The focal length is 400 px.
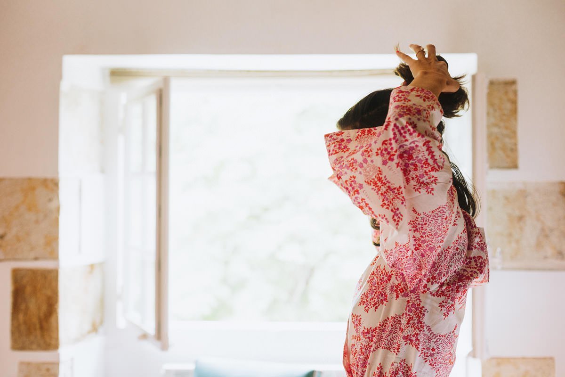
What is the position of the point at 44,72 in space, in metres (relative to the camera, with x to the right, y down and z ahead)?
(-0.98, -0.48, 1.63)

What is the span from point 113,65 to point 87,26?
0.19m

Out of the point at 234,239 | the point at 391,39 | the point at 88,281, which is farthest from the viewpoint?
the point at 234,239

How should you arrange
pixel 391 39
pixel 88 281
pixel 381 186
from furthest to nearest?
pixel 88 281 > pixel 391 39 > pixel 381 186

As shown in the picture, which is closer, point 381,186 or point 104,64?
point 381,186

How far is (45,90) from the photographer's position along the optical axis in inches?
64.4

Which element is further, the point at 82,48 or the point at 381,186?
the point at 82,48

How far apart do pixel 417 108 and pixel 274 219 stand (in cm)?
364

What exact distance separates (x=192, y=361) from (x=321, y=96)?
154cm

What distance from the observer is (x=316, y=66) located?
5.93 ft

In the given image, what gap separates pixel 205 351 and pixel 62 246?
2.98 ft

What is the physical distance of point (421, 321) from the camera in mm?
822

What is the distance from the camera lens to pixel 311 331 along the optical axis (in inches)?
82.2

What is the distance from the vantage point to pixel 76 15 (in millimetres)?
1611

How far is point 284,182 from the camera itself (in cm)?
427

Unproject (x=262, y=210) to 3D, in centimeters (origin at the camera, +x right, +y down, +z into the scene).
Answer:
(-22, 24, 432)

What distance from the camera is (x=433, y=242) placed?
2.44 ft

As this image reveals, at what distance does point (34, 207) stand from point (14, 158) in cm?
22

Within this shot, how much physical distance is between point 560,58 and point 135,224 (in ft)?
6.49

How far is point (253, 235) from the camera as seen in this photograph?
431cm

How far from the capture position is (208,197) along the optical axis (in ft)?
14.0

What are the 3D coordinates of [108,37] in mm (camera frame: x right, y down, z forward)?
(-710, -612, 1611)

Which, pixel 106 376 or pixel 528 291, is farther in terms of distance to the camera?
pixel 106 376
